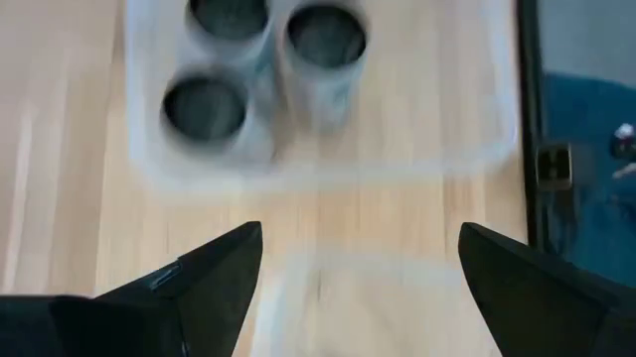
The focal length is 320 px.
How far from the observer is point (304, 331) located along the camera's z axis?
1.114 feet

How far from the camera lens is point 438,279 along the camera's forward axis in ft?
1.147

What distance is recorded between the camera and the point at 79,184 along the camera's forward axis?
13.73 inches

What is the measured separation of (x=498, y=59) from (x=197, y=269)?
1.386 ft

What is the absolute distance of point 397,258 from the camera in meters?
0.351

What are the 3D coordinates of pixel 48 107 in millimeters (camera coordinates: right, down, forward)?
(-305, -83, 356)

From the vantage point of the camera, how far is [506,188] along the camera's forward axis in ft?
1.192

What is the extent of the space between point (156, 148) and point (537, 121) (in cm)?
43.5

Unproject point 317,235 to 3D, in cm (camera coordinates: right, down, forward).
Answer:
(-0.4, 5.8, 35.1)

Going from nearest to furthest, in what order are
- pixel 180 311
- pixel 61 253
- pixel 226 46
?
pixel 180 311, pixel 226 46, pixel 61 253

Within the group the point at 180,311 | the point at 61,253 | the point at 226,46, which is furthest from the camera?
the point at 61,253

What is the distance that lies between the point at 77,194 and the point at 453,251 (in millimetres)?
417

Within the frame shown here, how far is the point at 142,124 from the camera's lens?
358mm

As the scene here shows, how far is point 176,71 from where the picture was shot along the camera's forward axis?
36.4cm

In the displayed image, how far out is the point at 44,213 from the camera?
344mm

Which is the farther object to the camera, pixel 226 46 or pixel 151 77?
pixel 151 77

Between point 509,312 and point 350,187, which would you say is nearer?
point 509,312

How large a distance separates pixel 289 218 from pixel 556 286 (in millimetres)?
300

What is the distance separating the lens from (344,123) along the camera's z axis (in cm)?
36.5

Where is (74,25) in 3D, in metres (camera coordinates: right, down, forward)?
(-0.284, -0.181, 0.367)

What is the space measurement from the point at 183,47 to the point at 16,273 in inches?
11.90

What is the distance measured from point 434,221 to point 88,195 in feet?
1.248

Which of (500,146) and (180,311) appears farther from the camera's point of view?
(500,146)
